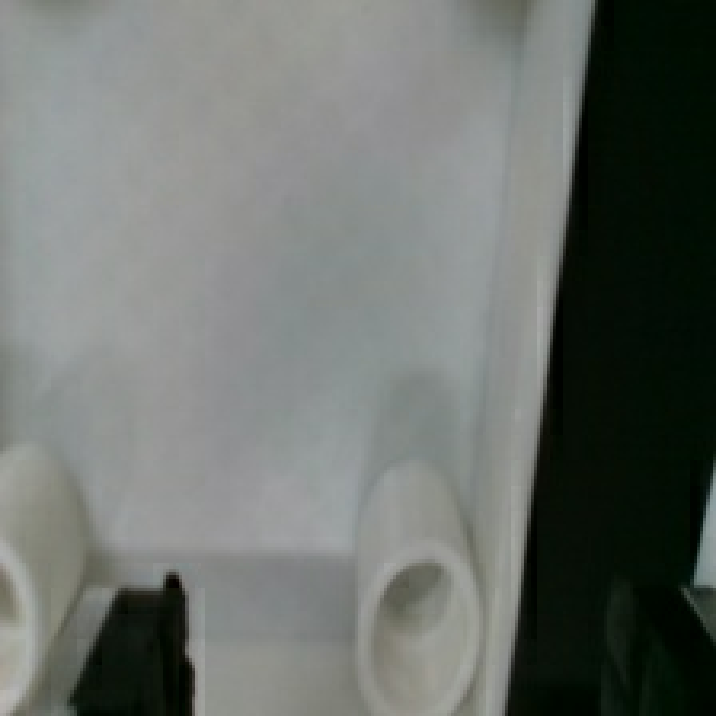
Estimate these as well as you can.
distance from camera to point (x=276, y=55) ... 0.15 m
distance from camera to the tray near (x=289, y=289) ... 0.16 m
distance from camera to point (x=381, y=474) ... 0.17 m
distance from camera to point (x=55, y=554) ... 0.16 m
distance from camera to point (x=23, y=628) ... 0.16 m
distance from camera to point (x=190, y=311) ... 0.16 m
